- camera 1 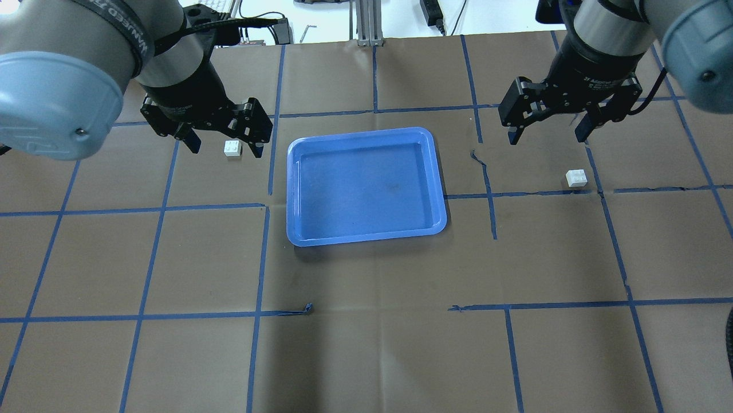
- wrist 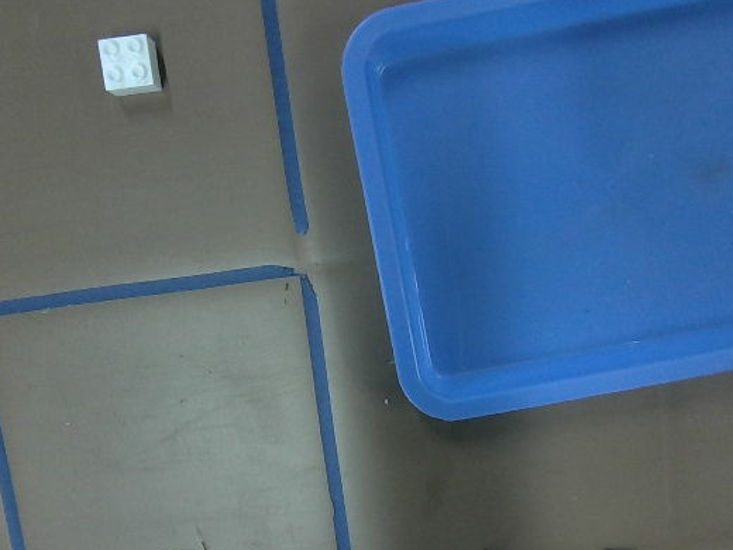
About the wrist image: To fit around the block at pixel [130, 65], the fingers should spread 4 cm.
